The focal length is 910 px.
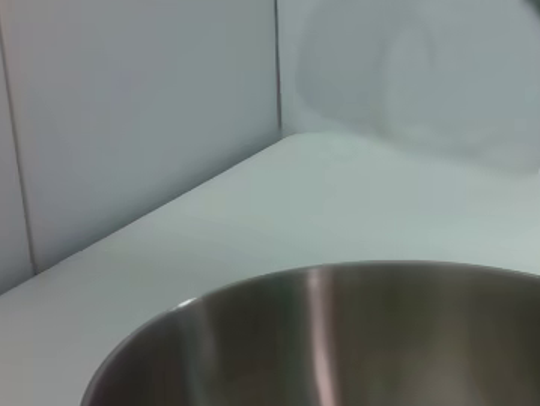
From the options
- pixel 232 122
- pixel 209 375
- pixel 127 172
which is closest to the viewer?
pixel 209 375

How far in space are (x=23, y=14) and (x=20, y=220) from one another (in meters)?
0.140

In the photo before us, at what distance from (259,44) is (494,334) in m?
0.577

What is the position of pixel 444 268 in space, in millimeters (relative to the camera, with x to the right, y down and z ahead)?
(78, 29, 407)

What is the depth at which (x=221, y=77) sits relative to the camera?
2.835ft

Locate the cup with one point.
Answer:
[455,65]

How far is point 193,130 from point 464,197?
0.248m

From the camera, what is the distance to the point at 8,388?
49.8 centimetres

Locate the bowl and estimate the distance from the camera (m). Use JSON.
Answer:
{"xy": [245, 376], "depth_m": 0.386}

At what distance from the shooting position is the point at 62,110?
0.668m

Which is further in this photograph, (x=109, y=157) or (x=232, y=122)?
(x=232, y=122)

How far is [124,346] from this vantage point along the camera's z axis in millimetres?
331

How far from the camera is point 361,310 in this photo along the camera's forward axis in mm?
410

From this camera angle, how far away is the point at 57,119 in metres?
0.664

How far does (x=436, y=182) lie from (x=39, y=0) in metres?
0.365

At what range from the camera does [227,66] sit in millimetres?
873

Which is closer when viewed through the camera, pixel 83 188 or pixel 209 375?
pixel 209 375

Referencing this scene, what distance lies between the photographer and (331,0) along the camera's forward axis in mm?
911

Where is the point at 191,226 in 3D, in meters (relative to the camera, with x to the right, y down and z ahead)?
(-0.062, 0.019, 0.728)
